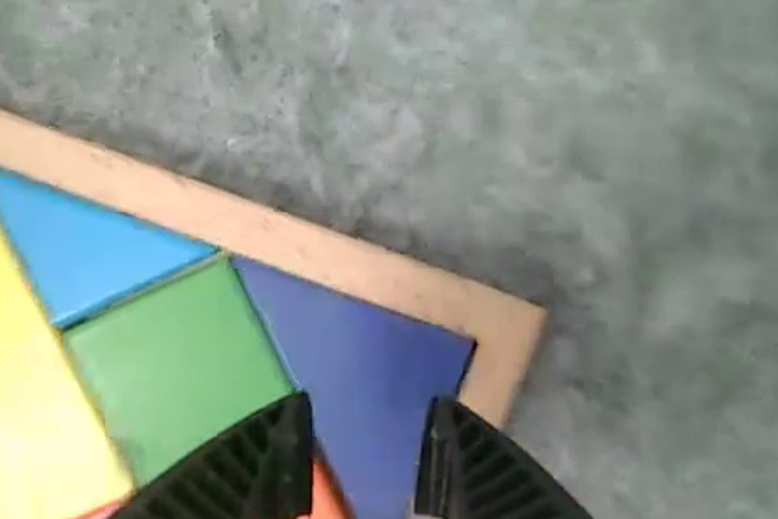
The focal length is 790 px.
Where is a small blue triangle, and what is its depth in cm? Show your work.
Location: (86, 253)
Opposite edges: (50, 320), (94, 203)
Apparent size = sqrt((94 - 50)^2 + (320 - 203)^2) = 125 px
Physical size: about 2.5 cm
Distance = focal length * physical size / apparent size = 790 * 2.5 / 125 = 15.8 cm
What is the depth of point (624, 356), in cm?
15.7
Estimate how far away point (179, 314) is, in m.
0.157
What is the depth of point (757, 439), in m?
0.159
